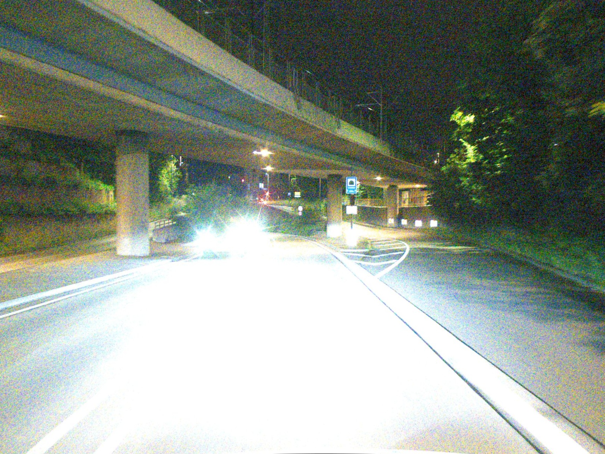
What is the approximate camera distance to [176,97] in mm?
21707

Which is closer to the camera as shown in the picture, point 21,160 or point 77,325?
point 77,325

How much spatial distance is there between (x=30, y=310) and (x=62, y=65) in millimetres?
7332

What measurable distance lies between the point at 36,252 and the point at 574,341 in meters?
27.3

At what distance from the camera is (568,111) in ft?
45.9

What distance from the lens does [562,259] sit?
58.1 ft

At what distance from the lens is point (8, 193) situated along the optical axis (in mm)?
35572

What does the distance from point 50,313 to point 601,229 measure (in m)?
12.7

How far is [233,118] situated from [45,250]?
41.0 feet

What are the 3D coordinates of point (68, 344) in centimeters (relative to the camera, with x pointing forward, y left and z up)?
(782, 295, -141)

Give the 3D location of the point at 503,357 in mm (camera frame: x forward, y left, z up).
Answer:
(6879, -2291, -1415)

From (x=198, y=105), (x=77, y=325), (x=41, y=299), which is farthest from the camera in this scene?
(x=198, y=105)

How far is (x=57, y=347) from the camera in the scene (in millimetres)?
7617

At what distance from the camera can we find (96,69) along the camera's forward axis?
1720 cm

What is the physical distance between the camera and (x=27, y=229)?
114 ft

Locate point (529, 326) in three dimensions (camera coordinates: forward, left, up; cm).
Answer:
(894, -336, -141)

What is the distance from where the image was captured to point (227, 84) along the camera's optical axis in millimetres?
21825

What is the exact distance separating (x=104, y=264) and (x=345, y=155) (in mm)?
25229

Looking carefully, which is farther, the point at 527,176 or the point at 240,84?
the point at 527,176

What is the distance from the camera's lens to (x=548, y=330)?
853cm

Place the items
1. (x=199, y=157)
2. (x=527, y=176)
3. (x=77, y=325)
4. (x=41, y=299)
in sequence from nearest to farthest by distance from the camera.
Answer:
1. (x=77, y=325)
2. (x=41, y=299)
3. (x=527, y=176)
4. (x=199, y=157)

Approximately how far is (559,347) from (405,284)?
7.31 m

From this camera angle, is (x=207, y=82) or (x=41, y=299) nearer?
(x=41, y=299)
